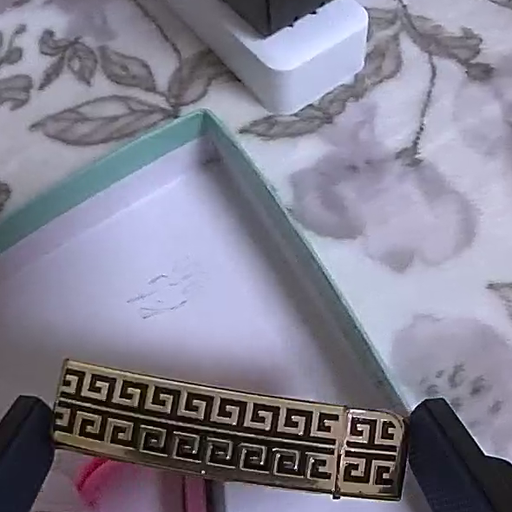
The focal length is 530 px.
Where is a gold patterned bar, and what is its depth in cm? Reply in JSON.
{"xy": [135, 418], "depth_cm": 10.9}
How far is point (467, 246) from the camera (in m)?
0.174
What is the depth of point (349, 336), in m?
0.152
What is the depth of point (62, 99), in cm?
22.2
